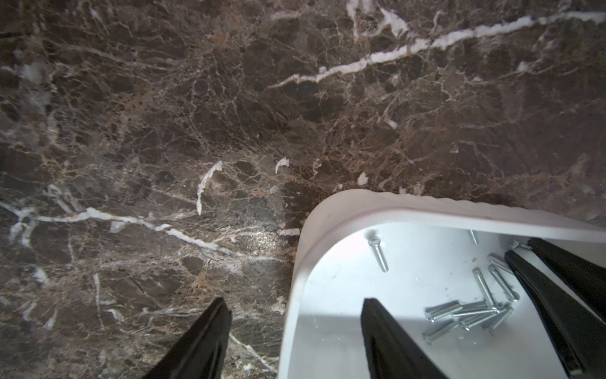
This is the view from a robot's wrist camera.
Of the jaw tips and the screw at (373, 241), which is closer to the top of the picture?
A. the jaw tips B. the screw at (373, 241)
B. the screw at (373, 241)
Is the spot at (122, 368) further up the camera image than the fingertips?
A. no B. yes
A. no
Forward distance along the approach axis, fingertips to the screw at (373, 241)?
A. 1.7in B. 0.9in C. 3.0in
C. 3.0in
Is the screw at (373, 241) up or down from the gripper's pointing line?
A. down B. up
A. down
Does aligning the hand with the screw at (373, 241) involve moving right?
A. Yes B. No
A. Yes
